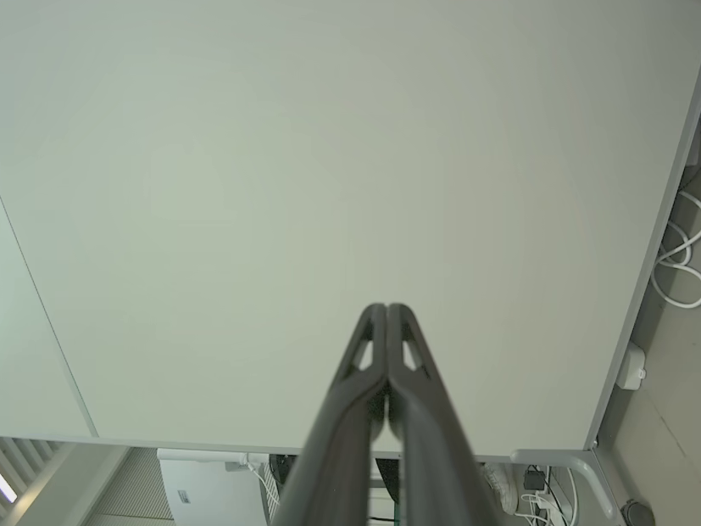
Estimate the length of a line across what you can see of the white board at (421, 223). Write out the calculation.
True size: about 114.9 cm
Edge pixels: (13, 223), (657, 223)
Size in pixels = 657 - 13 = 644 px
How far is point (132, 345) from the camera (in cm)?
86.7
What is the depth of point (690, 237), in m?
0.731
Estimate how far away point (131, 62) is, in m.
0.610
